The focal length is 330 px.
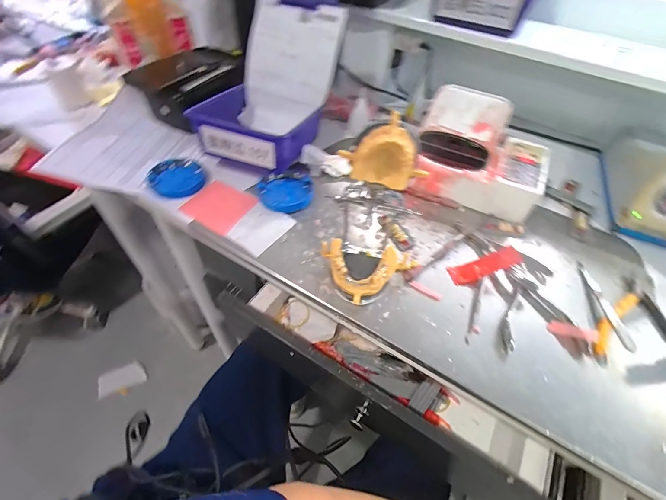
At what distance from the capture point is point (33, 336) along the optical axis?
1123 mm

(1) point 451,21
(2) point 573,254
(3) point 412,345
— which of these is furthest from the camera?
(1) point 451,21

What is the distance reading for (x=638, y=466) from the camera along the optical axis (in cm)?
28.3

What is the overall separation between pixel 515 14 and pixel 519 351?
46.2 cm

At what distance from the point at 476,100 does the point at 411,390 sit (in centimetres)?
49.1

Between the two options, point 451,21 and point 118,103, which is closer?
point 451,21

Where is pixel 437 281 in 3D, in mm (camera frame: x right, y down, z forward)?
(125, 38, 393)

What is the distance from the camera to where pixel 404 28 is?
588mm

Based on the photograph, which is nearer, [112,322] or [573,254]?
[573,254]

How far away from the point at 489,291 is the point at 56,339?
56.22 inches

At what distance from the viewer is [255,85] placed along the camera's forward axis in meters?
0.567

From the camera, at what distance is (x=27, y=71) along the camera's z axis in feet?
2.154

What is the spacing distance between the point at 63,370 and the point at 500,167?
4.908ft

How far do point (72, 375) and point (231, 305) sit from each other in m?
0.840

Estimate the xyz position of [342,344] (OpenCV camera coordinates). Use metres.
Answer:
(0.015, 0.147, 0.511)

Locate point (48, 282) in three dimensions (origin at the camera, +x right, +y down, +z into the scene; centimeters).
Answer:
(-97.6, 11.2, 111.8)

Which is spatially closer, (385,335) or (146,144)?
(385,335)

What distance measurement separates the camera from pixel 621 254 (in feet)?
1.441

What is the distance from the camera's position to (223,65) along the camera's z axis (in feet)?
1.979

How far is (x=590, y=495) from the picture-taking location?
0.391 m

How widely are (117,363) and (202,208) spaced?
108.3cm

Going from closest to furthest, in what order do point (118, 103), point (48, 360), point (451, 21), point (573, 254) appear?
point (573, 254), point (451, 21), point (118, 103), point (48, 360)

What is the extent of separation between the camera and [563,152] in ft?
1.961
